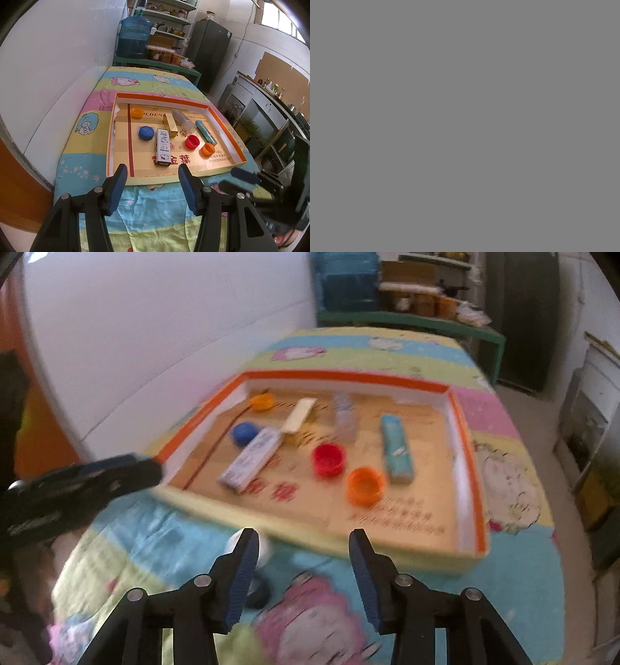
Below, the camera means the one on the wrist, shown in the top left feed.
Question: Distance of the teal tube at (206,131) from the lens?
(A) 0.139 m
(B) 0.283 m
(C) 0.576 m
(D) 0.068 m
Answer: B

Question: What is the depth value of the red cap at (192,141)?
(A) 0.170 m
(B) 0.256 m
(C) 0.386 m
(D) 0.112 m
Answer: B

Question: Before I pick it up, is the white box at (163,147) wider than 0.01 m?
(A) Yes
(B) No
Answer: A

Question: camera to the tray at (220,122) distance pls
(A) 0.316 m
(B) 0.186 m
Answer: A

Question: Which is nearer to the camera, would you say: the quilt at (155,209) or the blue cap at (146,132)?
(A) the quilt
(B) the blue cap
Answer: A

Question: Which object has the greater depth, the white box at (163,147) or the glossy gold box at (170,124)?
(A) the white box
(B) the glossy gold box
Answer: B

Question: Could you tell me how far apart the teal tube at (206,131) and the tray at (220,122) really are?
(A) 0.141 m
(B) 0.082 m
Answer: B

